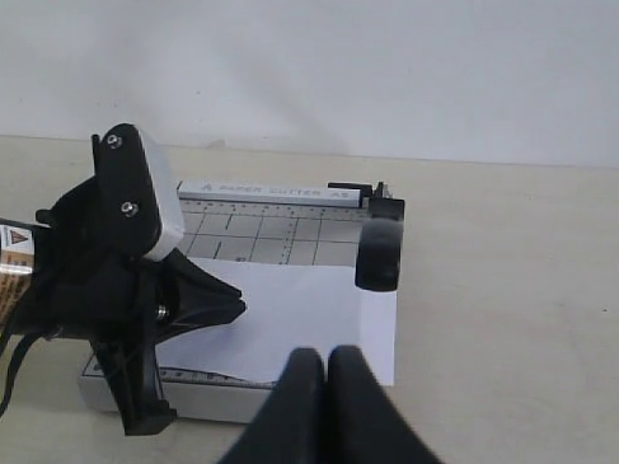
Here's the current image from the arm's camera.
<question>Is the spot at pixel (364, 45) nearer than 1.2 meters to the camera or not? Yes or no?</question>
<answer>Yes</answer>
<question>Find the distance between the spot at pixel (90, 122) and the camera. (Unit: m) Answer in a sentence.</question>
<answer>The spot at pixel (90, 122) has a depth from the camera of 0.731 meters.</answer>
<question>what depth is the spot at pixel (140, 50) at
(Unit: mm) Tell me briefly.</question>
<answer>The spot at pixel (140, 50) sits 664 millimeters from the camera.</answer>
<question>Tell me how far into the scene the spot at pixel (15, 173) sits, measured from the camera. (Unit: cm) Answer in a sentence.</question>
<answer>The camera is separated from the spot at pixel (15, 173) by 68.5 centimeters.</answer>
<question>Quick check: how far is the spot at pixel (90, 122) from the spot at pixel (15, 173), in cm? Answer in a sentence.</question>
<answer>The distance of the spot at pixel (90, 122) from the spot at pixel (15, 173) is about 10.0 centimeters.</answer>
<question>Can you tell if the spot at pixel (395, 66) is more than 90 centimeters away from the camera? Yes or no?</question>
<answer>No</answer>
